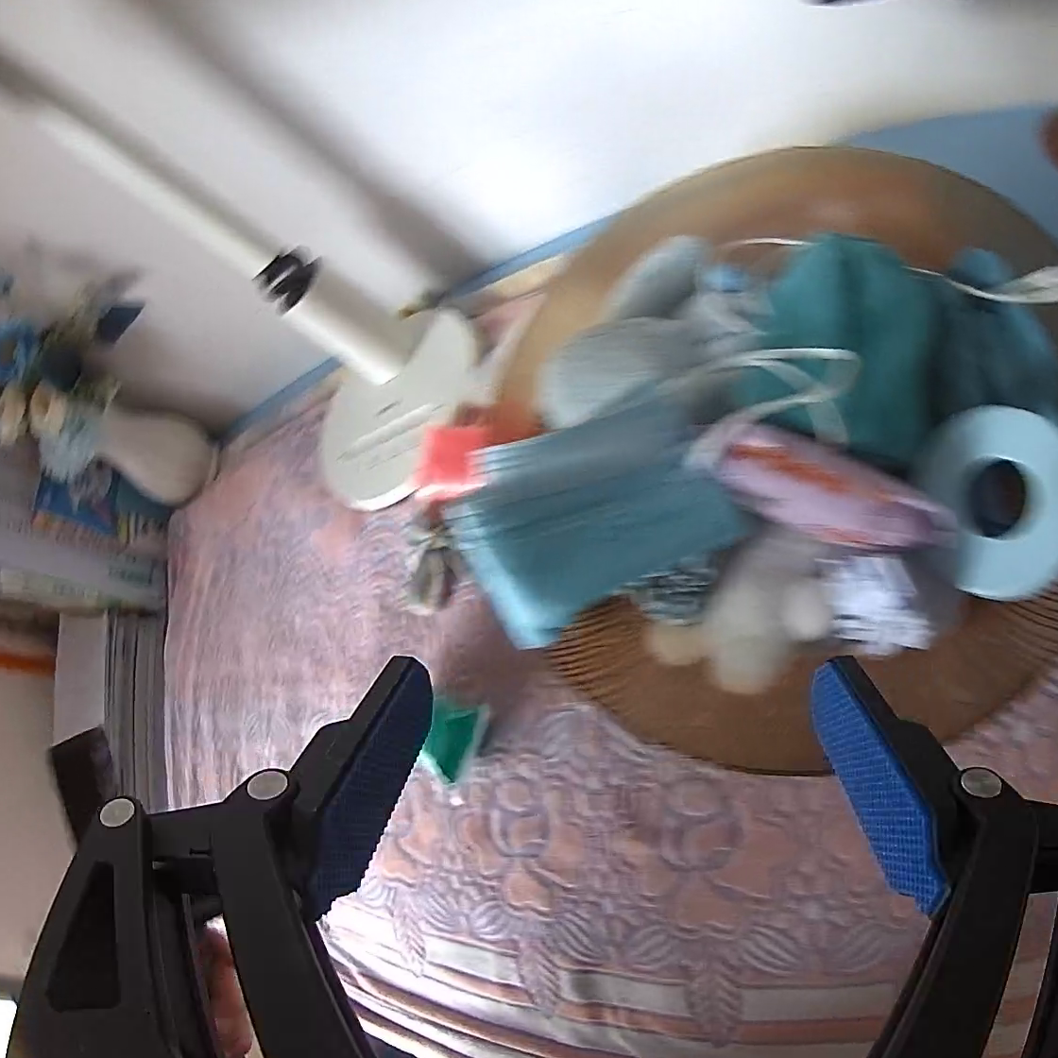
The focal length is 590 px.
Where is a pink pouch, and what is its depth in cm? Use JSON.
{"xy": [802, 485], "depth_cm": 18.3}
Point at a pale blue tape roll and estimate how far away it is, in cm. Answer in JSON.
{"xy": [1038, 549], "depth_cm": 16.6}
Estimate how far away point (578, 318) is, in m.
0.288
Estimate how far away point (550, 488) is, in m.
0.174
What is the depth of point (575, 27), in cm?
24.8
